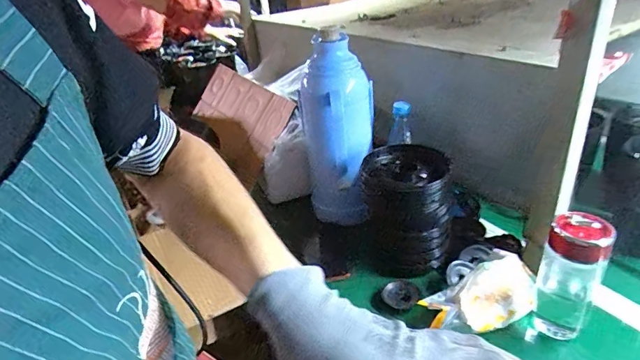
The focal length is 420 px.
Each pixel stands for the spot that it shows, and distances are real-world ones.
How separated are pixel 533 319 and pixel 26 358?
615 mm

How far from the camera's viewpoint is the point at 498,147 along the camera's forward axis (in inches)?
33.88

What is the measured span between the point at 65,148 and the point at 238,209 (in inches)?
5.69

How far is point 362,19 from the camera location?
3.746ft

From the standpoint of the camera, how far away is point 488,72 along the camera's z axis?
2.400 feet

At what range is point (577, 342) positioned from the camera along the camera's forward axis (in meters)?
0.56

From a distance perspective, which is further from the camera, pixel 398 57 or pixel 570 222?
pixel 398 57

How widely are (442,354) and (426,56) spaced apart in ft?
2.20

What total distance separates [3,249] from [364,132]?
646 millimetres

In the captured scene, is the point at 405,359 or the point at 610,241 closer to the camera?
the point at 405,359

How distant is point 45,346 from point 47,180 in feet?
0.25

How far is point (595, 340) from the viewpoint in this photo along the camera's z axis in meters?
0.56

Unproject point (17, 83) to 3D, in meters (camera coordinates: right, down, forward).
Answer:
(-0.141, -0.045, 0.194)

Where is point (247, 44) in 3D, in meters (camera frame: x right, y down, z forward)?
(-0.248, -0.465, 1.427)

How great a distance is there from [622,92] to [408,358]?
1136mm

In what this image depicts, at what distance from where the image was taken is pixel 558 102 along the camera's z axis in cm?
69.7

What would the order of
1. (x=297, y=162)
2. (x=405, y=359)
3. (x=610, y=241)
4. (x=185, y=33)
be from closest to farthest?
(x=405, y=359) → (x=610, y=241) → (x=297, y=162) → (x=185, y=33)

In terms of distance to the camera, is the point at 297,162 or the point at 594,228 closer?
the point at 594,228

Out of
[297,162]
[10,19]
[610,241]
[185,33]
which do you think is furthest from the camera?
[185,33]

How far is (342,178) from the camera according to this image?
2.630 ft

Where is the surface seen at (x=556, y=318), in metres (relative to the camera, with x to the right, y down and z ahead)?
(0.337, 0.198, 0.595)

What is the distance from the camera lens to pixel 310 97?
0.76 metres

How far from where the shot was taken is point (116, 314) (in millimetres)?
243
